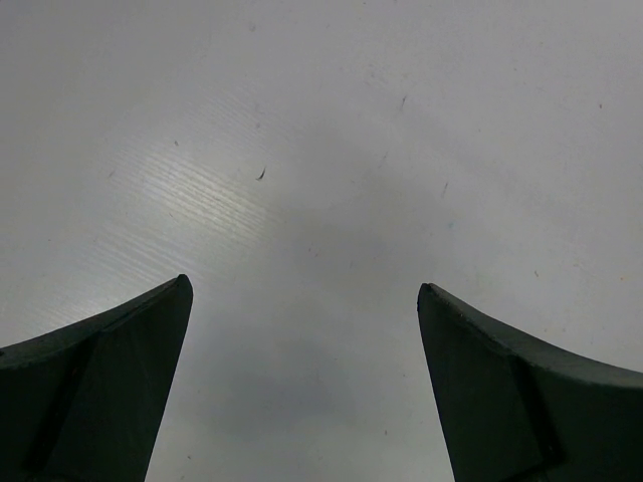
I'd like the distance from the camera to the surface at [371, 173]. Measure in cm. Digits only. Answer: 34.2
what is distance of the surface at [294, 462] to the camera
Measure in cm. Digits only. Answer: 31.8
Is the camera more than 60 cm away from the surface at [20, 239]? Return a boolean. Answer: False
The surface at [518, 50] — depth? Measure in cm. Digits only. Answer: 38.3
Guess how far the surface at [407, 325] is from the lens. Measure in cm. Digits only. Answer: 34.6
